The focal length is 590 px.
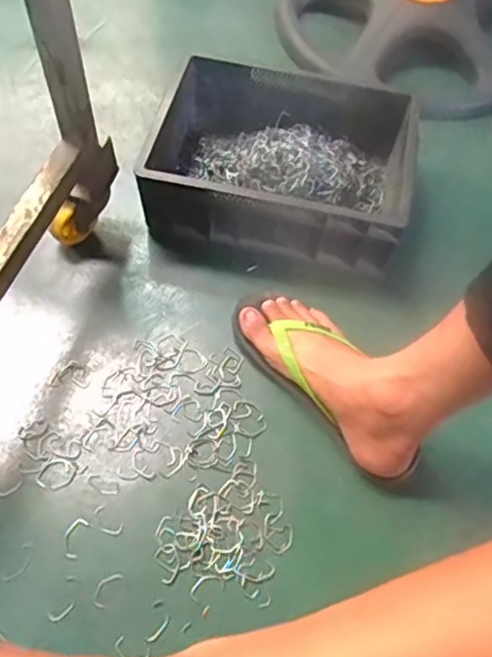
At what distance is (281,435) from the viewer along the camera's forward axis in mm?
679

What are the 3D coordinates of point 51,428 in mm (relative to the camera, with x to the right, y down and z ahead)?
(-218, 111, 667)

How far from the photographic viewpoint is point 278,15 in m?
1.02

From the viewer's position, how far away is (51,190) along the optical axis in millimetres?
622

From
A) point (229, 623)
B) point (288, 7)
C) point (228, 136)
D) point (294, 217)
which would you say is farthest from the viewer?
point (288, 7)

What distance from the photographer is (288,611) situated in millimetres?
595

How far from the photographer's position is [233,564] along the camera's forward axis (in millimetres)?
610

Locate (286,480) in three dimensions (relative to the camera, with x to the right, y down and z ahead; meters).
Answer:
(0.044, 0.166, 0.653)

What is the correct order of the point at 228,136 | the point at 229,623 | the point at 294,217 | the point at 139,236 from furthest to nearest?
1. the point at 228,136
2. the point at 139,236
3. the point at 294,217
4. the point at 229,623

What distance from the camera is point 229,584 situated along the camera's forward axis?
603 millimetres

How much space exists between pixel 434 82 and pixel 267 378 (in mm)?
604

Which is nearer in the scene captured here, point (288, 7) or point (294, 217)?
point (294, 217)

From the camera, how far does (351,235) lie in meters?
0.73

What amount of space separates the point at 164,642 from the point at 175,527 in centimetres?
10.2

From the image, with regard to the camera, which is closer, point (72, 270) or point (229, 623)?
point (229, 623)

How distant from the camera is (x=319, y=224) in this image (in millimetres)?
722

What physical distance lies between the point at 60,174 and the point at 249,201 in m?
0.22

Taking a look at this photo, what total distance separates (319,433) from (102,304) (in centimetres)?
31.7

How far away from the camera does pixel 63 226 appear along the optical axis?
0.75 meters

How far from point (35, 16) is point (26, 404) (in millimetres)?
408

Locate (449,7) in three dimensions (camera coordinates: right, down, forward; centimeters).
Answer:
(34.8, -54.8, 96.8)

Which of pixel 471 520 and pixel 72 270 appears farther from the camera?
pixel 72 270

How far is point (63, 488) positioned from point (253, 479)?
0.666 feet
